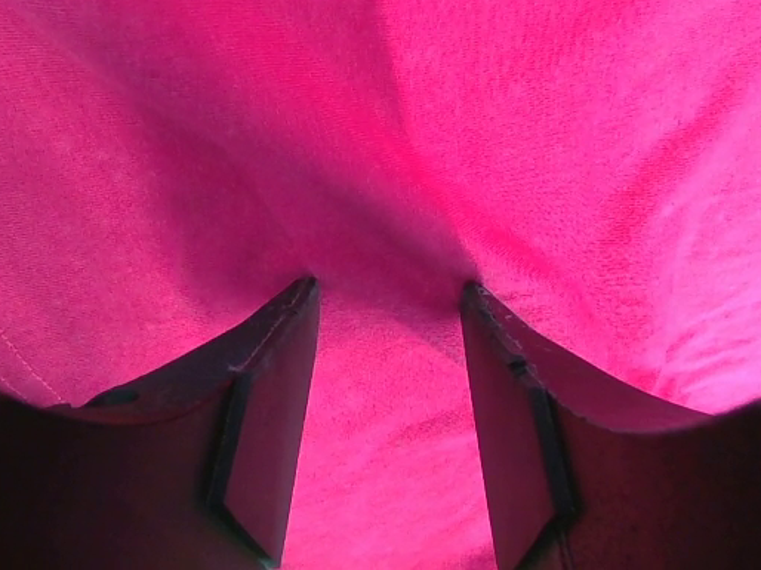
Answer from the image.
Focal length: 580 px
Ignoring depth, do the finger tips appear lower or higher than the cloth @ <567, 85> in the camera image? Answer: Lower
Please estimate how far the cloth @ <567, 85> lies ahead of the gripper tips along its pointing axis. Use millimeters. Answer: Approximately 27 millimeters
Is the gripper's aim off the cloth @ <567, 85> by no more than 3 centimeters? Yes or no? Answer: No
